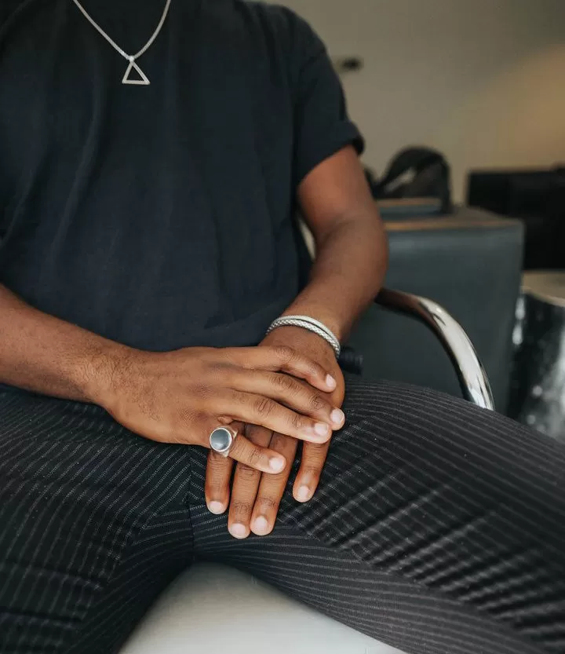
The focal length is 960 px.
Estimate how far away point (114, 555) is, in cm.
75.4
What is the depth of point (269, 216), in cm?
97.5
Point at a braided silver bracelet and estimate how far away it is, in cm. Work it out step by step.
Position in the image: (310, 327)
Edge pixels: (277, 318), (339, 341)
Apparent size = √((339 − 277)² + (341 − 318)²) = 66 px
True size ≈ 6.2 cm
Distance = focal length × true size ÷ apparent size = 960 × 6.2 ÷ 66 = 90.2 cm
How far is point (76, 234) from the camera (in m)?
0.915
